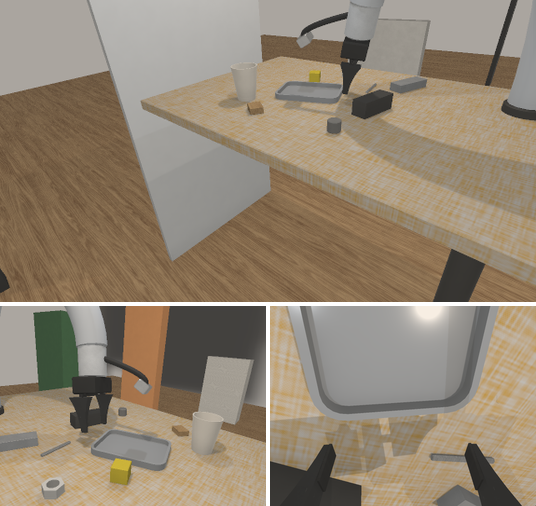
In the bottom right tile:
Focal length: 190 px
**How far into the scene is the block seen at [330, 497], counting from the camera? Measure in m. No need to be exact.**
About 0.18 metres.

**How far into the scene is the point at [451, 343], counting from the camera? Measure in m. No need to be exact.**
About 0.14 metres.

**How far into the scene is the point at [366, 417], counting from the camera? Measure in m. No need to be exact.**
About 0.15 metres.

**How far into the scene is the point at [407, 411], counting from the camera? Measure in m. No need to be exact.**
About 0.15 metres.

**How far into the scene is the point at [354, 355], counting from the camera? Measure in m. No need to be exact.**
About 0.14 metres.

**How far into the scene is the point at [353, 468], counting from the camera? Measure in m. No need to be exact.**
About 0.20 metres.

